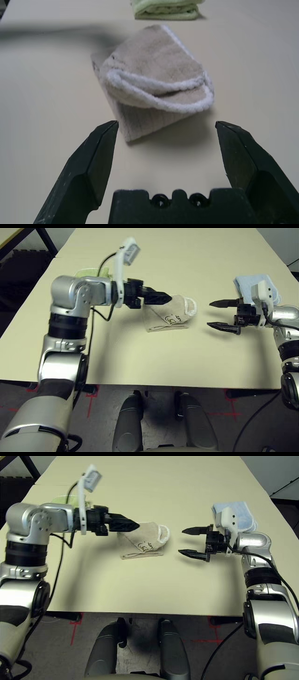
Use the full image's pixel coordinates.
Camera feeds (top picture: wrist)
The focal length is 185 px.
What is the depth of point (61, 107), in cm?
22.1
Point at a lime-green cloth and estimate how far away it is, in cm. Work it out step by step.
Pixel: (165, 8)
Edge pixels: (133, 10), (198, 10)
Span in the image = 198 - 133 = 65 px
Actual span ≈ 15.0 cm
Depth = focal length · actual span / span in the image = 185 · 15.0 / 65 = 42.7 cm
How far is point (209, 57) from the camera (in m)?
0.33
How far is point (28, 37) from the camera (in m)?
0.32
